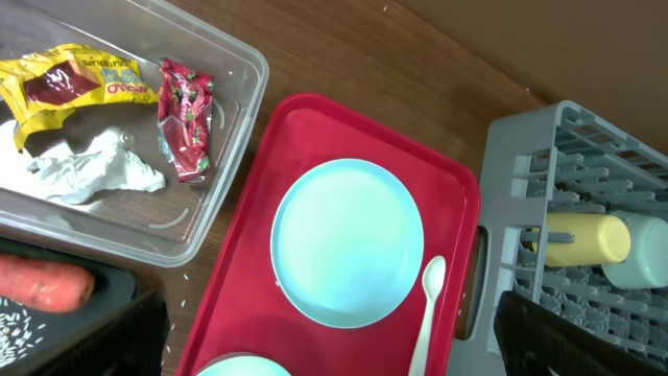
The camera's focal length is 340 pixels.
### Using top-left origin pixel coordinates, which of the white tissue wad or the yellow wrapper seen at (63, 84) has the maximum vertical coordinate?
the white tissue wad

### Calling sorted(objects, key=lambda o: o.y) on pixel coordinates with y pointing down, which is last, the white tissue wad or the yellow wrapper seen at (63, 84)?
the white tissue wad

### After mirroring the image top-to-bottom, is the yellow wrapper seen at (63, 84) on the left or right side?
left

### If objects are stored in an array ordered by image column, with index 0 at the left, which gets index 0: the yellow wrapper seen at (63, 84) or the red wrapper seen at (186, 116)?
the yellow wrapper

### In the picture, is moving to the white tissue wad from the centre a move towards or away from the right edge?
away from

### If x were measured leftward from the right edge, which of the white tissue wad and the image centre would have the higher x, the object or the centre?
the object

